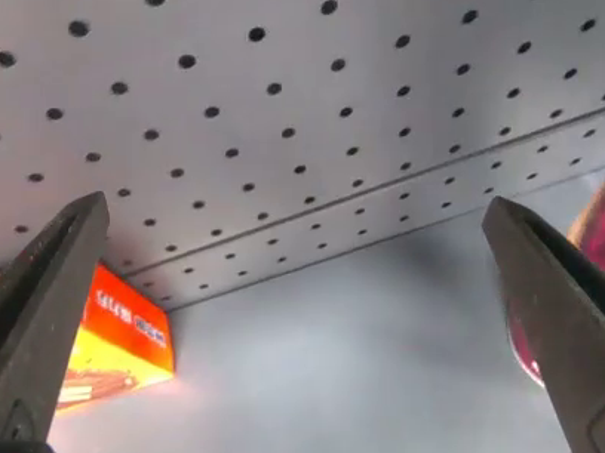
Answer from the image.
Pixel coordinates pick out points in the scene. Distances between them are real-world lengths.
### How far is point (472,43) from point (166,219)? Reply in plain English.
About 15 cm apart.

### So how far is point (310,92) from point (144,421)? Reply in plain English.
Approximately 20 cm.

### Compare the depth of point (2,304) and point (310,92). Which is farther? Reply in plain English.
Looks like point (310,92).

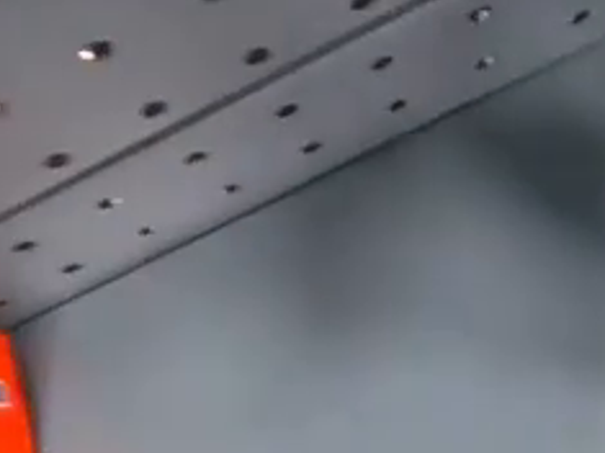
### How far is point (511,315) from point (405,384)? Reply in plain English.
About 3 cm apart.

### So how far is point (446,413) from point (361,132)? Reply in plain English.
Approximately 7 cm.

